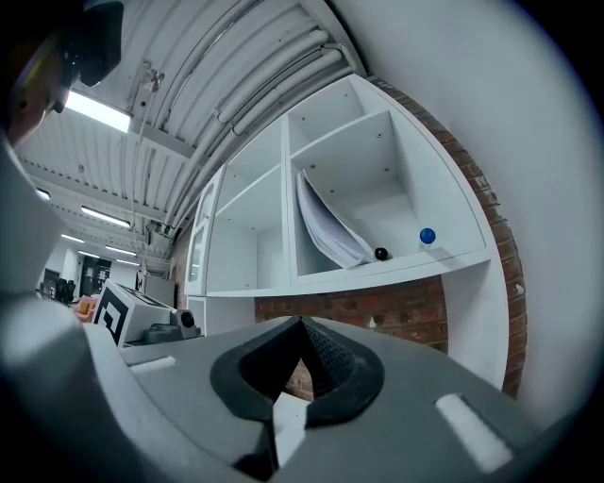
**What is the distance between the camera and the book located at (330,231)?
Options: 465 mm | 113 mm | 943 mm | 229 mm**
229 mm

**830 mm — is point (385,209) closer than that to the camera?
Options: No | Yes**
Yes

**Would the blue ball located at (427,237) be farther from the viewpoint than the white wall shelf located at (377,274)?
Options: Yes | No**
No

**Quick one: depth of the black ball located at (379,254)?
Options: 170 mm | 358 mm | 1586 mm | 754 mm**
170 mm

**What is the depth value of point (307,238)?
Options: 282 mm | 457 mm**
282 mm

